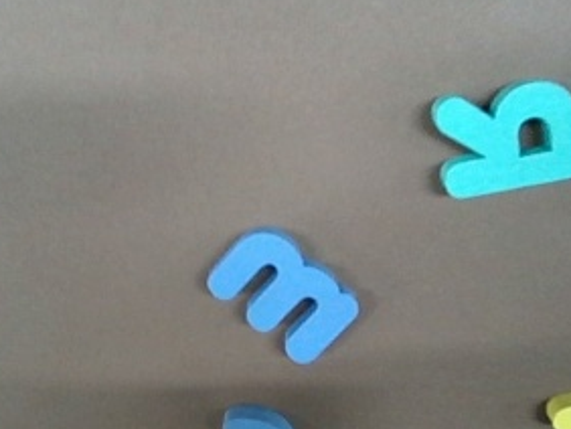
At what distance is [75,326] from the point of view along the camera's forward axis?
217 mm

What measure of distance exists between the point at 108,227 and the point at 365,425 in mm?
92

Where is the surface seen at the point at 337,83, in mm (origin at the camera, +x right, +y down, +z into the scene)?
(13, -33, 199)

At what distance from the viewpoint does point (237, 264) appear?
204 mm

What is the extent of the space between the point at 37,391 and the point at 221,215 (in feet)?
0.251

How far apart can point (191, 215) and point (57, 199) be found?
1.42 inches

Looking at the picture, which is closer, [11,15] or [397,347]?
[11,15]

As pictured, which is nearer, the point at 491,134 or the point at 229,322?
the point at 491,134

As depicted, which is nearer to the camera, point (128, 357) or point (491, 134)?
point (491, 134)

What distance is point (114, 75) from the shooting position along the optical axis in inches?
7.83

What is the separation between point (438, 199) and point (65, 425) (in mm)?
124

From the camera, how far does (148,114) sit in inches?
7.93

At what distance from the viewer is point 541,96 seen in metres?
0.193

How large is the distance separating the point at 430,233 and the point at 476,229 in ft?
0.040

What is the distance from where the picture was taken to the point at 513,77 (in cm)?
19.9

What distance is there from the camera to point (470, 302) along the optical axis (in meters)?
0.214

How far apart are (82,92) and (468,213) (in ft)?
0.344

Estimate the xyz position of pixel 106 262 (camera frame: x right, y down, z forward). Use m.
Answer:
(-0.049, 0.013, 0.212)

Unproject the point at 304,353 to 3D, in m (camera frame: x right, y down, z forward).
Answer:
(0.005, 0.037, 0.210)

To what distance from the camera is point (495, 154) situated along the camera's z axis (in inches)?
7.72

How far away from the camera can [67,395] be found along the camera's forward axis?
0.222 meters
